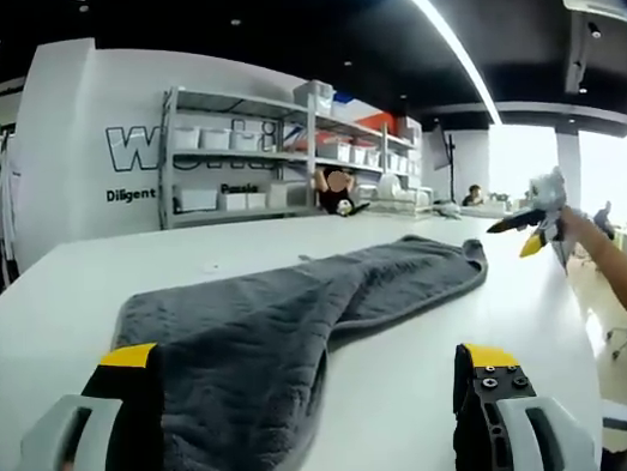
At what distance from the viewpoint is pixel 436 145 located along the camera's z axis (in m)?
2.118

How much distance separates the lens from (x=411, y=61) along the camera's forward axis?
2.875 metres

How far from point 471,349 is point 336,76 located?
13.479 feet

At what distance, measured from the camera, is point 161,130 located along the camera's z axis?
83.25 inches

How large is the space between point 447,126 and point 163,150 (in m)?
6.196

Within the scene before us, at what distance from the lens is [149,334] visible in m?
0.201

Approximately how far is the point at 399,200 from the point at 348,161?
207.2 centimetres

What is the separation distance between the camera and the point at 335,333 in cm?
24.9

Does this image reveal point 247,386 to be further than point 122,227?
No

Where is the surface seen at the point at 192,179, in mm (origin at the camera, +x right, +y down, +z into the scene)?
(-1287, -605, 2451)

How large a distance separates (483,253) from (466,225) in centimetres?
75.2

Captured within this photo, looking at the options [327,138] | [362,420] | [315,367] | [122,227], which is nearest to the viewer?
[362,420]

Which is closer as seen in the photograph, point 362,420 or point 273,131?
point 362,420

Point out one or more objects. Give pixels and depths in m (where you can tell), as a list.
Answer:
- wide white table (279, 258): 0.538 m
- grey metal shelf rack (279, 154): 2.482 m
- white wall (74, 131)
- long bright light strip (434, 23)

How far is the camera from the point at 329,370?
189 millimetres

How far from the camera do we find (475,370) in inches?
2.90

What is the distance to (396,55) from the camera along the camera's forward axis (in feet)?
9.053

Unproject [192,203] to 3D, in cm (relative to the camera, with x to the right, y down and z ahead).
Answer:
(-113.8, -30.8, 219.5)
